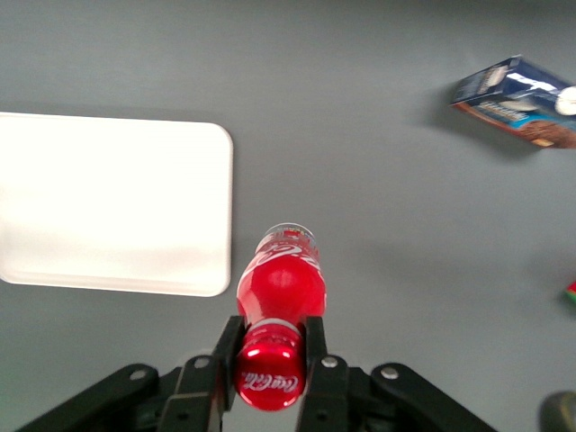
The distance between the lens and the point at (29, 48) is 0.497 metres.
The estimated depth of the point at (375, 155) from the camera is 0.514 metres.
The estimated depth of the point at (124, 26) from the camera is 0.489 metres.
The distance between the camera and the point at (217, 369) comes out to 0.111 metres.
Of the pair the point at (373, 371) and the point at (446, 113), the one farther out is the point at (446, 113).
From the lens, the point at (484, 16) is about 0.478 metres away.
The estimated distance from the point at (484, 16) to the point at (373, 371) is 0.552 metres.
